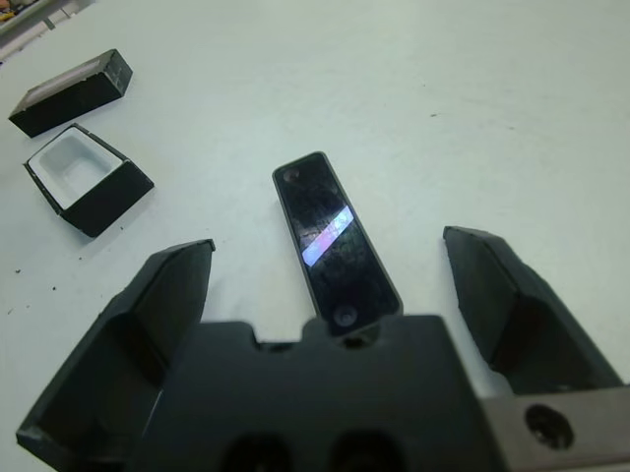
Q1. How far away does the box at (96, 83) sit from the point where this was shot?
A1. Maybe 0.264 m.

Q2. The box at (96, 83), length end to end?
A2. Somewhere around 0.124 m.

